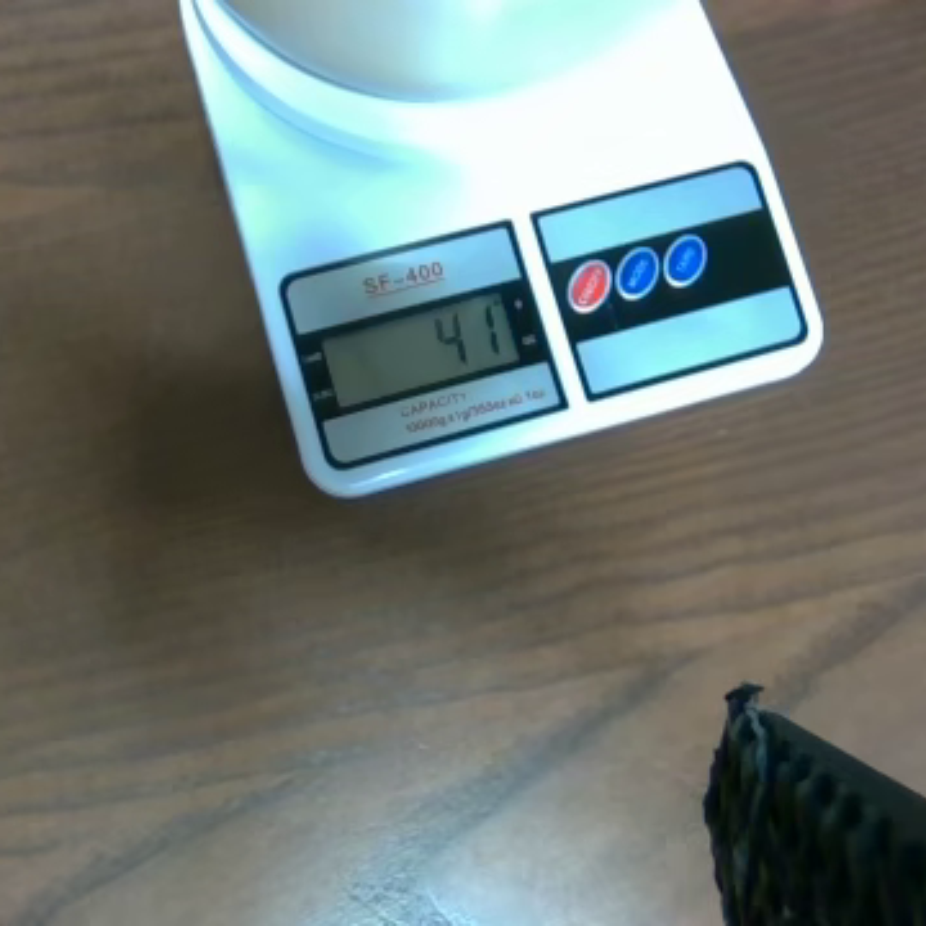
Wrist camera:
Compute the distance along the gripper's forward axis from the finger tips to the scale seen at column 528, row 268. In cm, please. Leave out the unit.
=> 16.0
What planar move lines the claw up with the scale, no forward motion, in cm? Leave out the unit. Use signs: + is right and up.
=> [5.2, 1.9]
